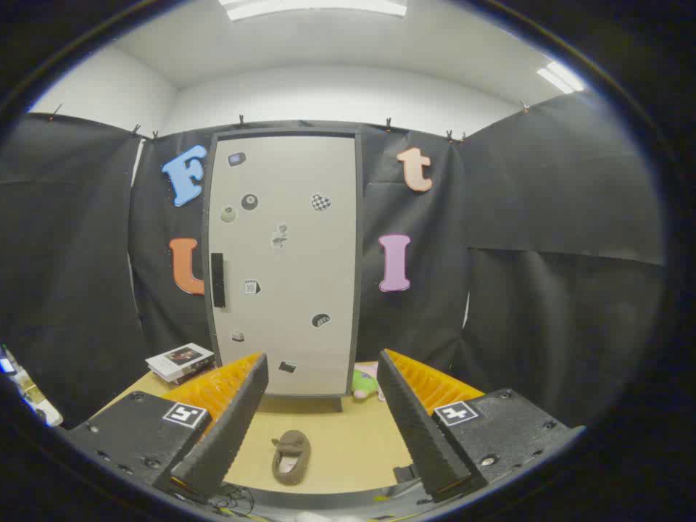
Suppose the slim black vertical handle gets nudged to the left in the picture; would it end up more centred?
no
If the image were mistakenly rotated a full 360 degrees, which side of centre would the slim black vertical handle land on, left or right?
left
